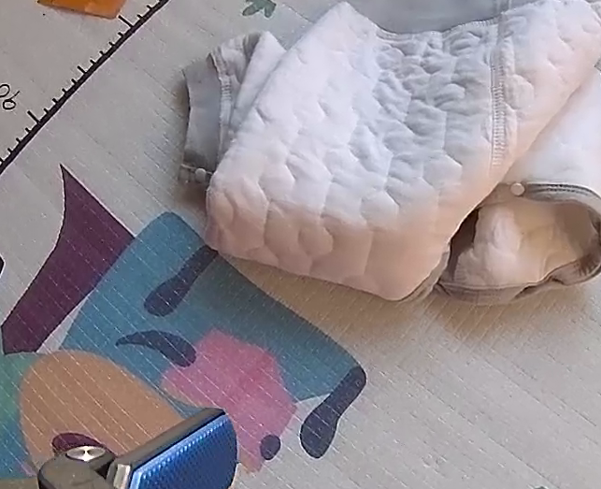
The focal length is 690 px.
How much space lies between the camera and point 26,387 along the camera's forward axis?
0.447 meters

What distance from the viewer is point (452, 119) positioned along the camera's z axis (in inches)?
15.42

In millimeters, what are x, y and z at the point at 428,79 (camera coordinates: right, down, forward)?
(78, -104, 425)

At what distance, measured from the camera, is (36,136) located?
1.657 ft

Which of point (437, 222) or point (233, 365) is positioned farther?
point (233, 365)

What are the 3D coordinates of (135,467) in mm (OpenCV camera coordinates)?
(-26, 33, 101)

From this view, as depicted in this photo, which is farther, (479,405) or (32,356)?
(32,356)

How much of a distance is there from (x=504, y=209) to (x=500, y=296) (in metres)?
0.052

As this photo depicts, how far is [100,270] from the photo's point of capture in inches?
18.30

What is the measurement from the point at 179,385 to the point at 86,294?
0.302 feet

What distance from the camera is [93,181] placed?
486 millimetres

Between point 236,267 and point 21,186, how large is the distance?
184 millimetres

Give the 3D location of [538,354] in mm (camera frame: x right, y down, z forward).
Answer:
(146, 69, 409)

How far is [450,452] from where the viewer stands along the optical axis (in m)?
0.399

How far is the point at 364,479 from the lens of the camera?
40.1 cm

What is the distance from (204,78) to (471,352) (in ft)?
0.855

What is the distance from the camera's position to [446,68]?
0.418 metres

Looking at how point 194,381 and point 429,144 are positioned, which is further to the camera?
point 194,381

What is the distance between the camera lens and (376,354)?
16.66 inches

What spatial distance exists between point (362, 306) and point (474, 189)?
10.6cm

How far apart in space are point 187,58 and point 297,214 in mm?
186
